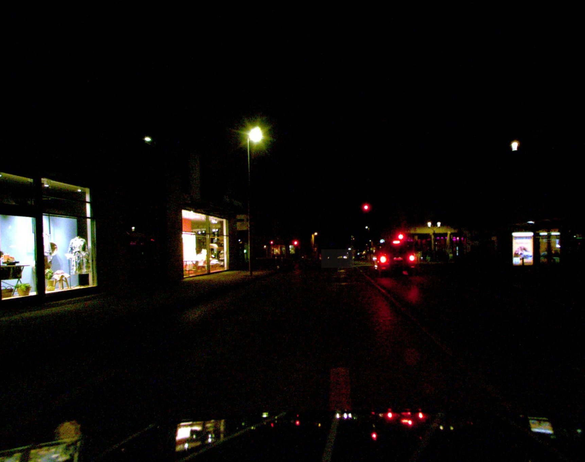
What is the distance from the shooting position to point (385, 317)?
6972 millimetres

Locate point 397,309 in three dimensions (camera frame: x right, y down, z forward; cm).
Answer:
(293, 208, 772)

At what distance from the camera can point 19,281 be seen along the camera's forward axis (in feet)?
31.6

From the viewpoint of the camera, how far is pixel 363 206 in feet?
109

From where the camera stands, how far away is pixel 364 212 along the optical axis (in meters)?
33.4

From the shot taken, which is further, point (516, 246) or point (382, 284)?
point (516, 246)

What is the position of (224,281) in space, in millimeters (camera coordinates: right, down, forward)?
(-3040, 2576, 16262)

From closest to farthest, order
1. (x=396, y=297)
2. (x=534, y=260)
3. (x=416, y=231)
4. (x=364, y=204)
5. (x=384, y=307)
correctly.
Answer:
(x=384, y=307), (x=396, y=297), (x=534, y=260), (x=364, y=204), (x=416, y=231)

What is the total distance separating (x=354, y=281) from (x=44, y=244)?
11845 mm

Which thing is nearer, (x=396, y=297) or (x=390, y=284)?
(x=396, y=297)

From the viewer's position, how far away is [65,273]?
11.4 metres

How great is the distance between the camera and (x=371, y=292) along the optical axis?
1121cm

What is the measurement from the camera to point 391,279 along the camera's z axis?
49.9 ft

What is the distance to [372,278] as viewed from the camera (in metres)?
16.2

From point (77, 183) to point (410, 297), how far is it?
1111cm

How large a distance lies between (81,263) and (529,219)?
40345 mm

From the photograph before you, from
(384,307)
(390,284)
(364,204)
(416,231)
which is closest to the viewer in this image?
(384,307)

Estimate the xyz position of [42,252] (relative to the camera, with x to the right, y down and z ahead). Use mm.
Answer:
(-6716, 668, 9927)

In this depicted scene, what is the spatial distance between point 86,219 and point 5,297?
128 inches

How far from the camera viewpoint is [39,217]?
31.9 feet

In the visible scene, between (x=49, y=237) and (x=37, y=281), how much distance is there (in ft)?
6.37

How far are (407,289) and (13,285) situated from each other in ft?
40.2

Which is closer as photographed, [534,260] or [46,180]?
[46,180]
